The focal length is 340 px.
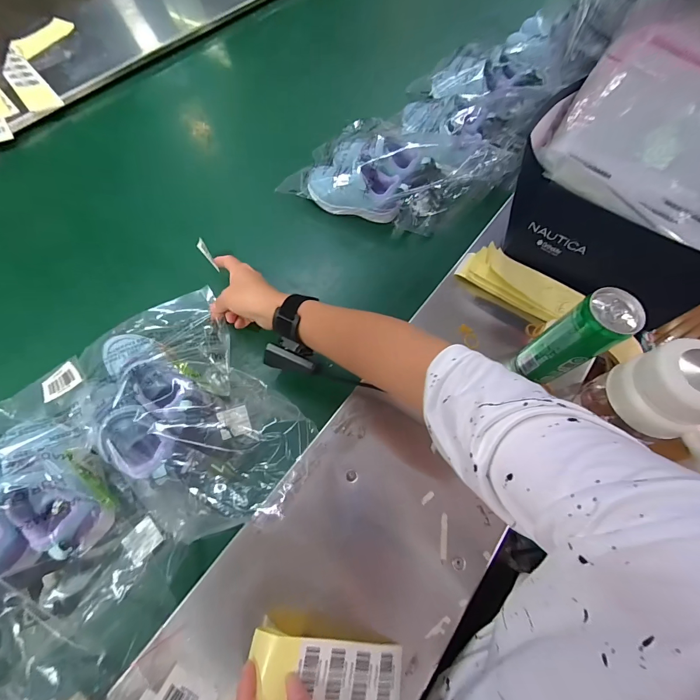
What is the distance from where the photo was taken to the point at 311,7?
86.8 centimetres

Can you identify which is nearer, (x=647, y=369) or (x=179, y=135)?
(x=647, y=369)

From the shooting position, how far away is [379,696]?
29.8cm

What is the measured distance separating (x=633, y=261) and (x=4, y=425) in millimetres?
783

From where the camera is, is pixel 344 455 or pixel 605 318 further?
pixel 344 455

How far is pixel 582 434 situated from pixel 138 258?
620 millimetres

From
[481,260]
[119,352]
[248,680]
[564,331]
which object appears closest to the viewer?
[248,680]

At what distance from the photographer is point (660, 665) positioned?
0.147 metres

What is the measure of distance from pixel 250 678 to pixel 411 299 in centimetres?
48.1

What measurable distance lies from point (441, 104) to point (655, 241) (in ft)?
1.401

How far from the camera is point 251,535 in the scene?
364mm

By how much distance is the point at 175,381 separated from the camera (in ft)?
1.233

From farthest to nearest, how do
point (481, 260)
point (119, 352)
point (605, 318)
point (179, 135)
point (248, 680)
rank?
point (179, 135) > point (481, 260) > point (119, 352) > point (605, 318) > point (248, 680)

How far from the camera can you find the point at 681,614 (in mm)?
142

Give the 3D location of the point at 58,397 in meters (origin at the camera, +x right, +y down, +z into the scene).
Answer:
(-0.318, 0.053, 0.359)

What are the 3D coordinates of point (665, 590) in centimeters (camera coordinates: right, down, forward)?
(14.3, 10.9, 14.9)

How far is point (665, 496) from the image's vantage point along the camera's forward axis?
0.164 m

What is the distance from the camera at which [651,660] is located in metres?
0.150

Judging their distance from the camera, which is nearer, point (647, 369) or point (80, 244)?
point (647, 369)

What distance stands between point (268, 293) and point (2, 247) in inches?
17.74

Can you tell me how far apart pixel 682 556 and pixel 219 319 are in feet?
1.580

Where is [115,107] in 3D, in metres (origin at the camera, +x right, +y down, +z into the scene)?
(-0.452, -0.463, 0.663)

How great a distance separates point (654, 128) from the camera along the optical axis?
503 mm
